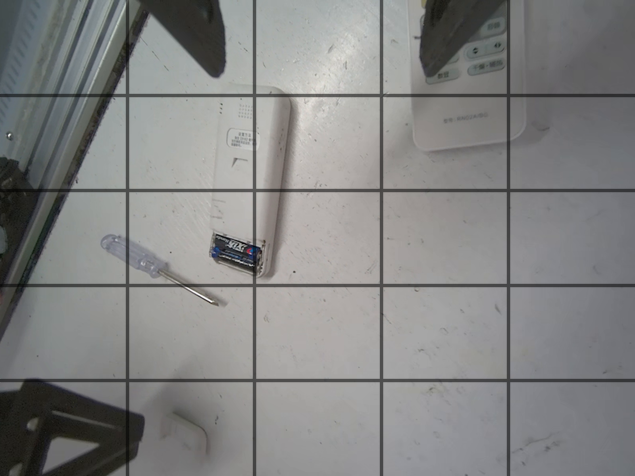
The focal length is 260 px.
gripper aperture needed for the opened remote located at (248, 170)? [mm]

54 mm.

